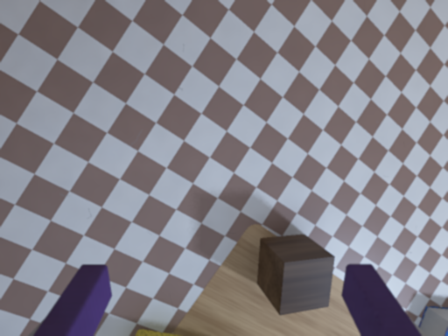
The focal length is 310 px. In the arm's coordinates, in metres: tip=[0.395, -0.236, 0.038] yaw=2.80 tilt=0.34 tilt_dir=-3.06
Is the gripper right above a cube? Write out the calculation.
Cube: pixel (295, 273)
Going straight down, the gripper lands at: (172, 185)
Gap right in the image ≈ 0.083 m
Gap up in the image ≈ -0.065 m
Image right, in the arm's axes = (cos(yaw), sin(yaw)) = (cos(2.80), sin(2.80)) = (-0.942, 0.335)
Image up, in the arm's axes = (-sin(yaw), cos(yaw)) = (-0.335, -0.942)
Move = gap right · image right + gap up · image up = 0.083 · (-0.942, 0.335) + (-0.065) · (-0.335, -0.942) = (-0.056, 0.089) m
New position = tip + move = (0.395, -0.236) + (-0.056, 0.089) = (0.339, -0.147) m
Distance to move = √((-0.056)² + 0.089²) = 0.105 m
Lined up (within 0.02 m)? 0.105 ≥ 0.02, so no
